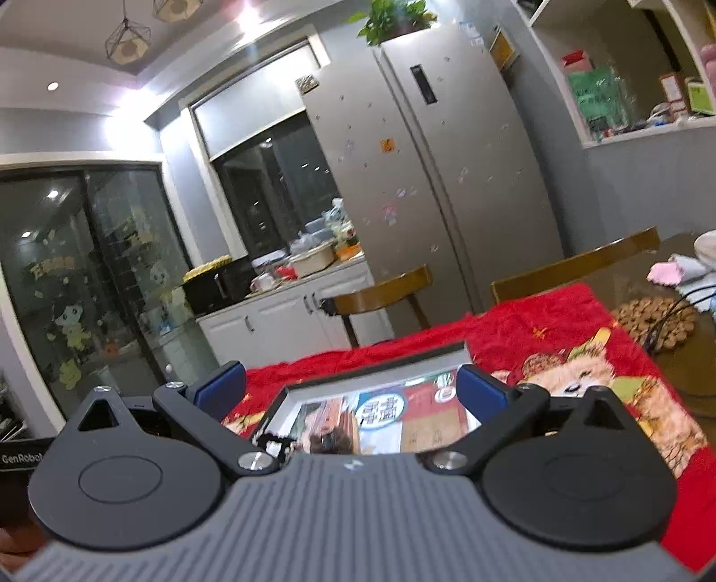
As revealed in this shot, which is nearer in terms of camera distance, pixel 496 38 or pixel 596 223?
pixel 596 223

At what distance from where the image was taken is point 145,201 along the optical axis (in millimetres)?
2174

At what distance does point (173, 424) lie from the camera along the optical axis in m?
0.069

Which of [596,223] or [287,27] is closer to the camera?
[596,223]

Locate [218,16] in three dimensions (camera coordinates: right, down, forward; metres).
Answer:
(-0.891, -1.757, 1.521)

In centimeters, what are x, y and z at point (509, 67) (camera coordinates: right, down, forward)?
(74.2, -104.1, 122.4)

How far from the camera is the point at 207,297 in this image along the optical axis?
2.183 m

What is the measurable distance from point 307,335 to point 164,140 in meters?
2.081

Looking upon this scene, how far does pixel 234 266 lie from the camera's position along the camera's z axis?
2.219 m

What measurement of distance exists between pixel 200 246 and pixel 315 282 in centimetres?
118.2

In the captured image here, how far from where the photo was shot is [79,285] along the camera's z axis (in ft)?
4.788

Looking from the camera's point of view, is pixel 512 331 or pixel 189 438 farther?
pixel 512 331

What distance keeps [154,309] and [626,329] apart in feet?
7.994

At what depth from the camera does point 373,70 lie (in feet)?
4.294

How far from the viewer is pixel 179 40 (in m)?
1.563

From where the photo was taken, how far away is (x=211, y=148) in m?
2.349

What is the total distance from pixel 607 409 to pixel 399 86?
1.564 meters

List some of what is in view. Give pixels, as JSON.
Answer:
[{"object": "beaded trivet", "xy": [656, 315]}, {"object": "pink cloth", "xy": [666, 271]}]
